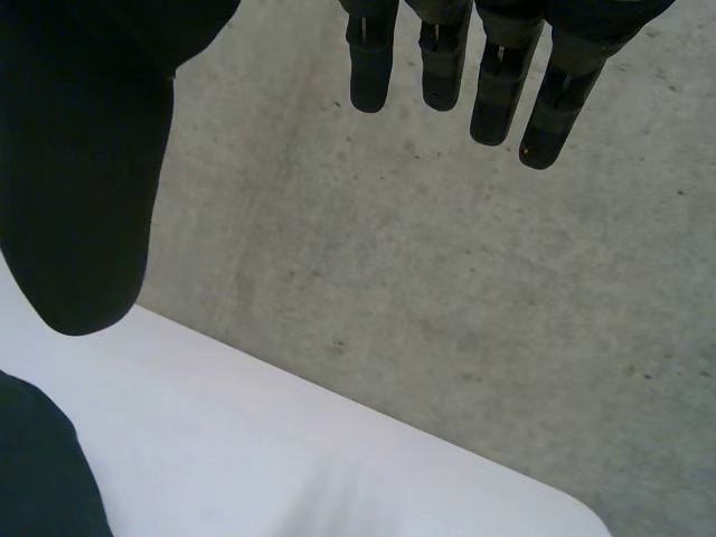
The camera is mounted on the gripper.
Question: Tell me the distance from the viewpoint to point (266, 150). Report lengths in cm. Round it. Answer in JSON.
Answer: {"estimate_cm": 70}

Question: Is point (384, 229) farther from the camera than point (190, 499)? Answer in JSON.
Answer: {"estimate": true}

Question: please estimate depth for point (674, 226)
Report lengths in cm. Round it. Answer in JSON.
Answer: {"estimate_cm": 61}

